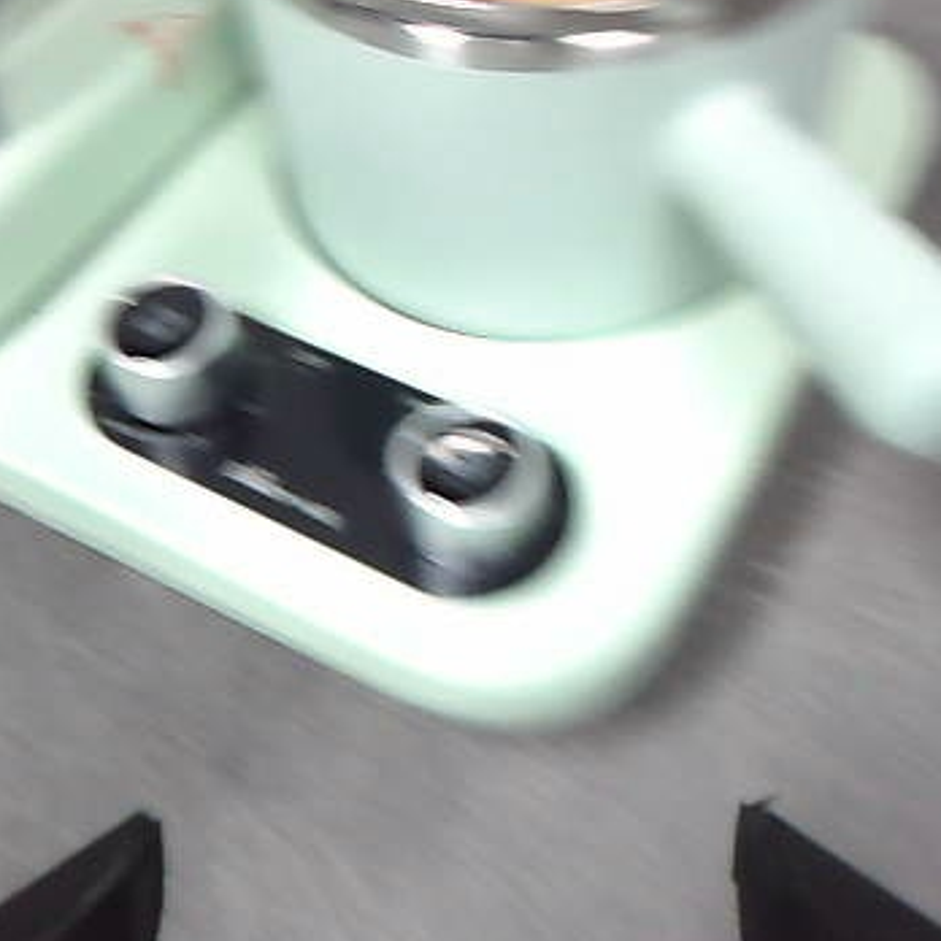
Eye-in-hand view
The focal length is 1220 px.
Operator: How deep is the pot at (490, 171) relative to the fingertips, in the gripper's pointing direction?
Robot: 0.179 meters
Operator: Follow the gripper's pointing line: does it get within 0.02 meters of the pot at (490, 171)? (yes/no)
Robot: no
